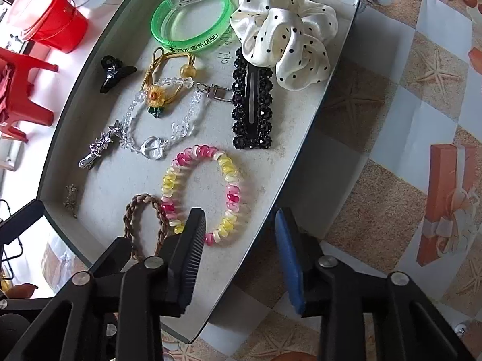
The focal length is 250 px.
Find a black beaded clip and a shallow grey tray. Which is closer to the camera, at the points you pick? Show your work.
Black beaded clip: pixel (251, 86), depth ≈ 17.7 cm
Shallow grey tray: pixel (123, 174), depth ≈ 20.2 cm
Compare the depths: 17.7 < 20.2
Closer: black beaded clip
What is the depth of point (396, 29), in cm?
16.5
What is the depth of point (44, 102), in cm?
111.1
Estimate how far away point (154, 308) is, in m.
0.061
